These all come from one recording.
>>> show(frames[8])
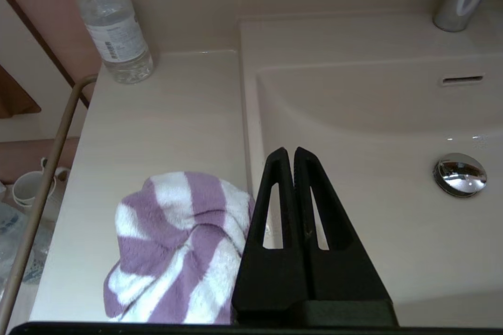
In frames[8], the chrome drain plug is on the right.
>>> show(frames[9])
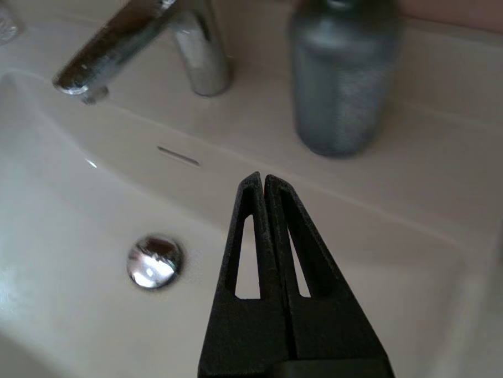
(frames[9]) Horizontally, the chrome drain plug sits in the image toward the left.
